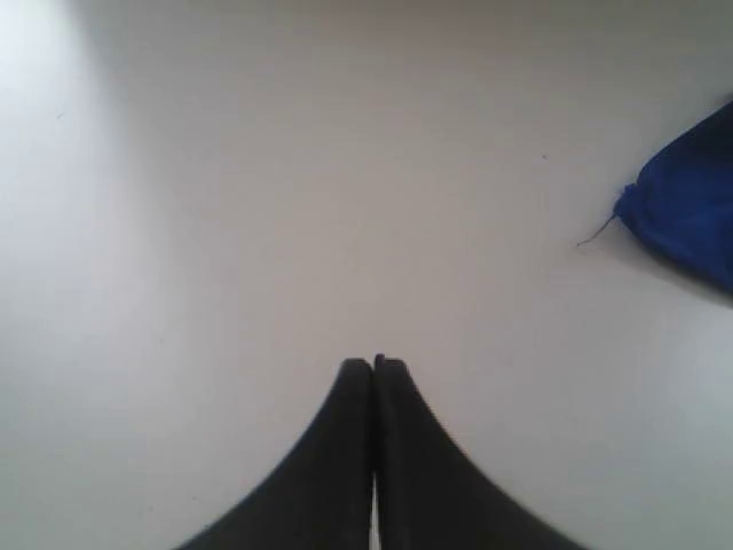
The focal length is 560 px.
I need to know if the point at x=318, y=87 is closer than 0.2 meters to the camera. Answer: nope
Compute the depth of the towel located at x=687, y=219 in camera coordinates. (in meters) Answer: 0.326 meters
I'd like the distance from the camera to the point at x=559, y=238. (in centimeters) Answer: 32.5 centimeters
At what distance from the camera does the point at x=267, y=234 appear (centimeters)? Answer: 32.1 centimeters
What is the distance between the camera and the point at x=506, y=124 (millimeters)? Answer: 422 millimeters
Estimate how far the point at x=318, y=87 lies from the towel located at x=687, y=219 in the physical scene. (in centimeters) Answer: 28.2 centimeters
